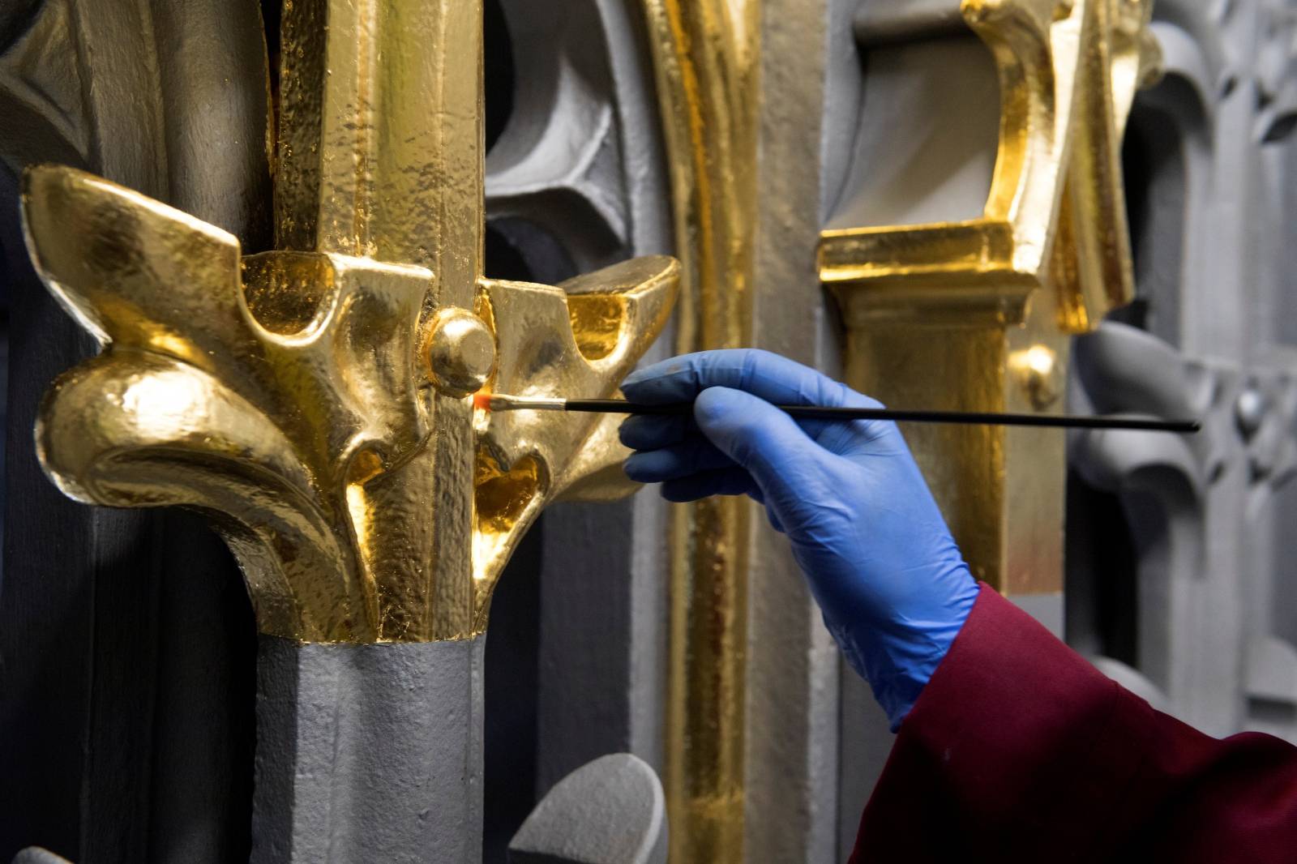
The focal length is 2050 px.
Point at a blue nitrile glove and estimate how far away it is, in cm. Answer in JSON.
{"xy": [816, 503], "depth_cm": 62.7}
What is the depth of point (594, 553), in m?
0.71
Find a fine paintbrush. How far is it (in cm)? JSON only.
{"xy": [836, 414], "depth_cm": 62.5}
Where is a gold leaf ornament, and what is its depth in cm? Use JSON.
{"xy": [319, 405], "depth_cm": 52.1}
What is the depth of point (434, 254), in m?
0.55
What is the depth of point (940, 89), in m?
0.73
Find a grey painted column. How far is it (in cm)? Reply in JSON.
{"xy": [369, 753], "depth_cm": 53.9}
